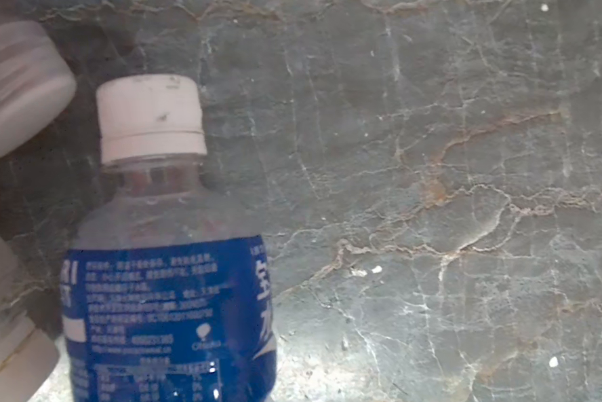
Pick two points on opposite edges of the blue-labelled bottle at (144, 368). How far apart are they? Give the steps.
True span ≈ 5.7 cm
Edges: (71, 375), (275, 358)
Apparent span = sqrt((275 - 71)^2 + (375 - 358)^2) = 205 px
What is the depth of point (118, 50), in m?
0.165
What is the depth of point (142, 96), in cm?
12.5
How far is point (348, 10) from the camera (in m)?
0.179
